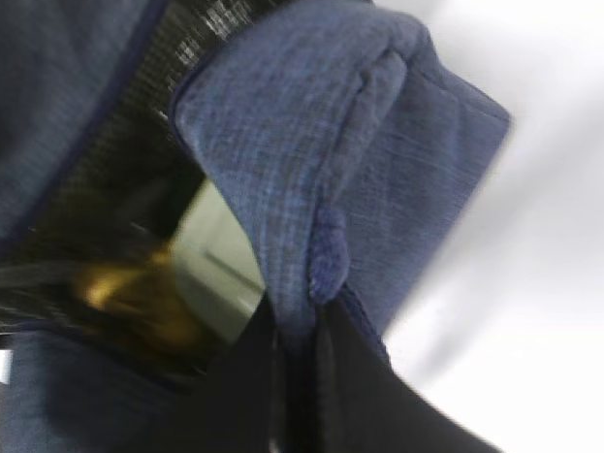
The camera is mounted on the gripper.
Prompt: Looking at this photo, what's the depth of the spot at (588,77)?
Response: Estimated at 26.7 cm.

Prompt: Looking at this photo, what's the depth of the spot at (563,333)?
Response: Estimated at 26.2 cm.

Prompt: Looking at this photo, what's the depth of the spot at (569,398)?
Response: Estimated at 26.0 cm.

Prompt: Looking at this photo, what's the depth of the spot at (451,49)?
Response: Estimated at 29.2 cm.

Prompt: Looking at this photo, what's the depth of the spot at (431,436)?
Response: Estimated at 6.2 cm.

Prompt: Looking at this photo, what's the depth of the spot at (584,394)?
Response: Estimated at 25.8 cm.

